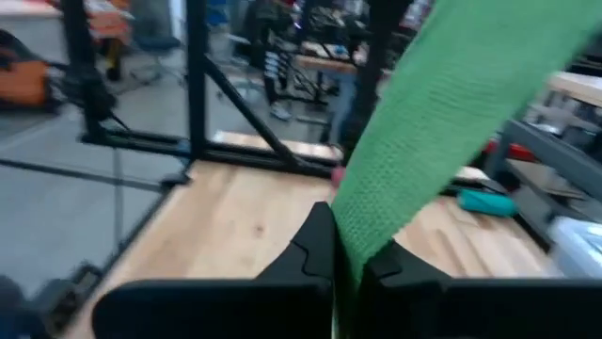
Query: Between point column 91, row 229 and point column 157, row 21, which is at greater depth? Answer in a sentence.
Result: The more distant is point column 157, row 21.
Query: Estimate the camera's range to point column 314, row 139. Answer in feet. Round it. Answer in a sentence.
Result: Point column 314, row 139 sits about 10 feet away.
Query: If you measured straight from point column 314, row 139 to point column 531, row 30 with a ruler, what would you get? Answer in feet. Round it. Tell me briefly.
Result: roughly 9 feet
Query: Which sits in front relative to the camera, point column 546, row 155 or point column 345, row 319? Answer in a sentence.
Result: Point column 345, row 319 is closer.
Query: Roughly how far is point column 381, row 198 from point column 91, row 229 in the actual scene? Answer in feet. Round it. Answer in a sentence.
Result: I'd say 6 feet.
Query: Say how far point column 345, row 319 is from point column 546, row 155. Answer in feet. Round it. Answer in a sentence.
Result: It comes to 6 feet.
